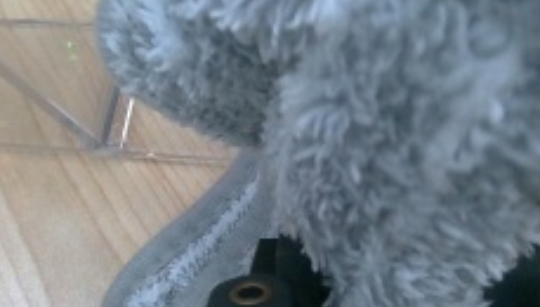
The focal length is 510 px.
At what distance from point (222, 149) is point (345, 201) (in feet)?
0.272

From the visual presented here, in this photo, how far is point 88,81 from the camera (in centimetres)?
16.4

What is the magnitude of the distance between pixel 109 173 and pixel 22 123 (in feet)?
0.107

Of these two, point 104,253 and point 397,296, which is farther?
point 104,253

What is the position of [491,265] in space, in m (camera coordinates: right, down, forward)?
(0.030, 0.015, 0.066)

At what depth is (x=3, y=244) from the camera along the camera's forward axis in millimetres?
147

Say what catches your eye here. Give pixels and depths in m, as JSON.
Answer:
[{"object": "grey cloth", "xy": [456, 112], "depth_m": 0.059}]

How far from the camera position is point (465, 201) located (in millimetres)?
62

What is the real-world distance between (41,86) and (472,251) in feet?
0.467

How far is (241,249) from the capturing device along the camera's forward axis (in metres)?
0.116

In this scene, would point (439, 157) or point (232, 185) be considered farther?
point (232, 185)

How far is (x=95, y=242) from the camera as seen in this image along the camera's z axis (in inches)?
5.63

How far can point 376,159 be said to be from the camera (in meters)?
0.065

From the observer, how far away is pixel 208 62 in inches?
3.05

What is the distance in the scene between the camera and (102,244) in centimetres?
14.2

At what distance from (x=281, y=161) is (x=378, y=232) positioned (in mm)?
17

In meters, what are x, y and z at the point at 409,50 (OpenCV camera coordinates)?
(0.017, -0.012, 0.060)
